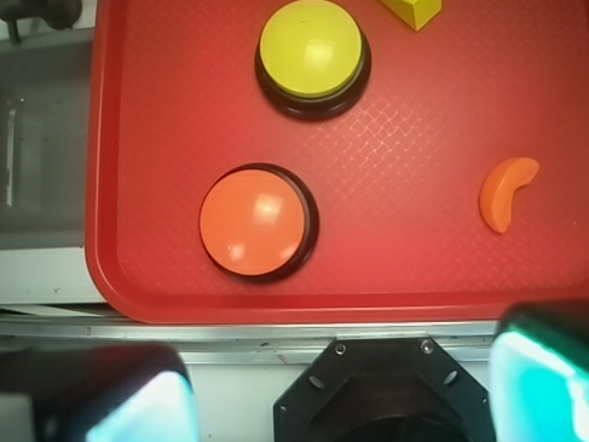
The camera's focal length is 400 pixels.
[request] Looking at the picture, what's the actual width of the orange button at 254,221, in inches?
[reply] 3.1 inches
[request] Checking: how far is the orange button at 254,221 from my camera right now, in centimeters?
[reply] 26.6 centimeters
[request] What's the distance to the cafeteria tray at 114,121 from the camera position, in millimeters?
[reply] 302 millimeters
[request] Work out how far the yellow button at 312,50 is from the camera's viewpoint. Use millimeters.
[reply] 271 millimeters
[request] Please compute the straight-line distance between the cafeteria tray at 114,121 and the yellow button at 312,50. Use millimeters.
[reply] 165 millimeters
